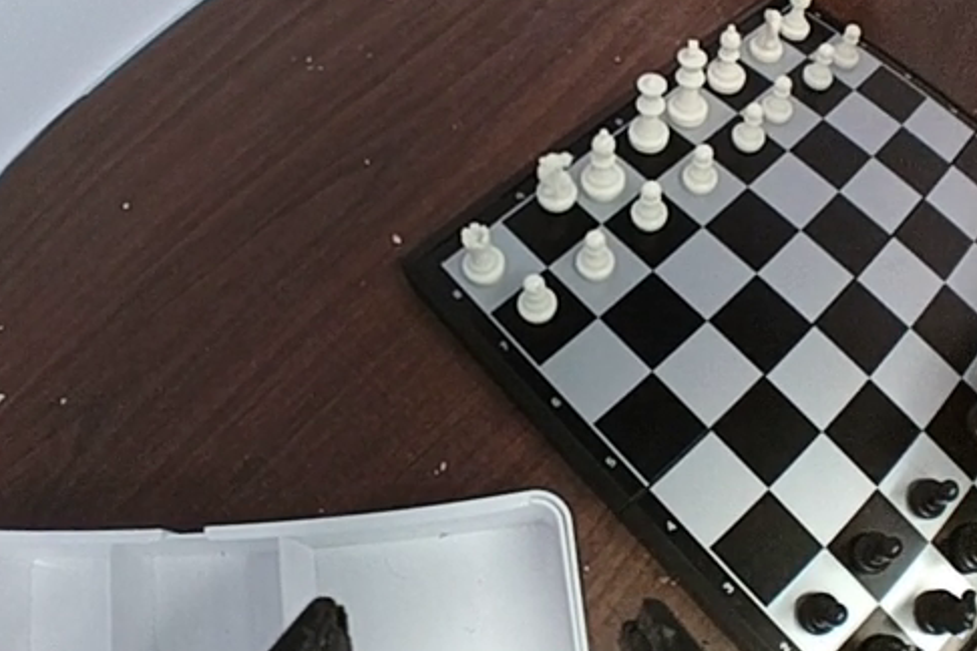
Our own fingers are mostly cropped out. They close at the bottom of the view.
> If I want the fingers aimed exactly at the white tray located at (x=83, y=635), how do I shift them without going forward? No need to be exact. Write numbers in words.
Left by eighteen centimetres and down by sixteen centimetres
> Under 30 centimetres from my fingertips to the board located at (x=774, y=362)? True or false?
True
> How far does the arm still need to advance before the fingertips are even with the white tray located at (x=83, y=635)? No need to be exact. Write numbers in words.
Nine centimetres
